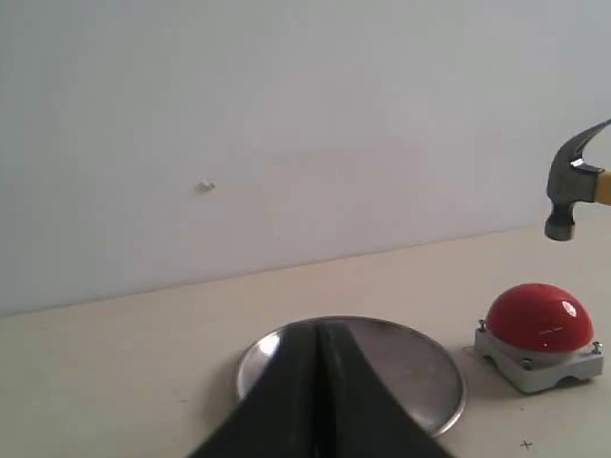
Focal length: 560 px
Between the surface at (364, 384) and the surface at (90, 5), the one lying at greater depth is the surface at (90, 5).
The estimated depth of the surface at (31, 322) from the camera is 640mm.
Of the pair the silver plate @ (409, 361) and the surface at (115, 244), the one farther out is the surface at (115, 244).
